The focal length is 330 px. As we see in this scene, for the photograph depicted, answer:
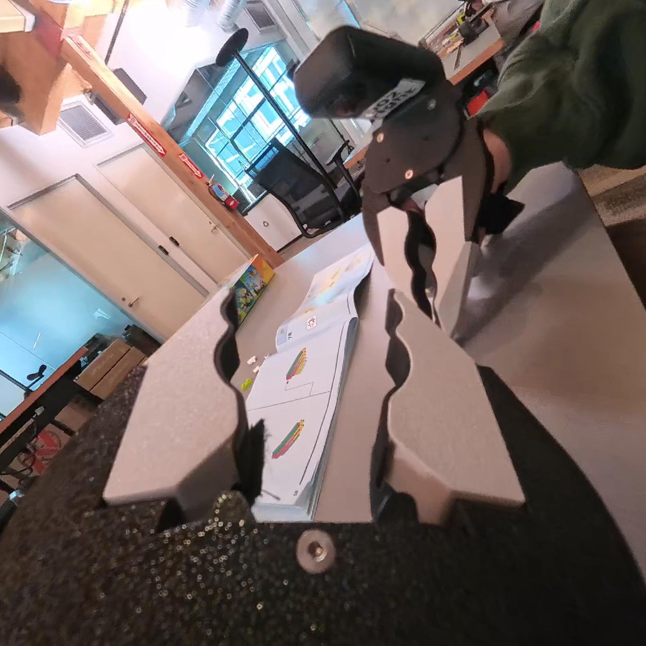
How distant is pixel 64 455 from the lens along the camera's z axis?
65 mm

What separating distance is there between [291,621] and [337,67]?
204mm

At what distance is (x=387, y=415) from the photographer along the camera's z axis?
78 mm

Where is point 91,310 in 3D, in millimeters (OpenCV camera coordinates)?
(-2636, -140, 3644)

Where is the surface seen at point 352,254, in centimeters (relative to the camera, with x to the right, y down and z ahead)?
(4.4, -10.6, 50.6)

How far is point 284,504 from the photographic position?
0.210 metres

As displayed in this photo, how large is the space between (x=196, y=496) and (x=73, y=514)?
20mm

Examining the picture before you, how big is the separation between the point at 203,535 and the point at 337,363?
251mm

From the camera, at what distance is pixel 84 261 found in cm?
370.7

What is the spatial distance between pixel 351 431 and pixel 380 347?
81 mm

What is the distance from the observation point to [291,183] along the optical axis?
2.178 m

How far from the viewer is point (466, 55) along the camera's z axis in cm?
147.4

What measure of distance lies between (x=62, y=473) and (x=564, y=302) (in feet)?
0.780

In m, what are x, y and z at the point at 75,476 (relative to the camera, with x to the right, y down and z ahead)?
(-0.048, 0.030, 0.062)

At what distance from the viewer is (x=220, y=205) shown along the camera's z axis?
3598mm

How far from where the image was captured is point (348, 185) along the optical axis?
2.193 metres

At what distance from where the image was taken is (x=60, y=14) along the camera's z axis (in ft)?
8.873

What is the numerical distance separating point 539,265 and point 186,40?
548.7cm
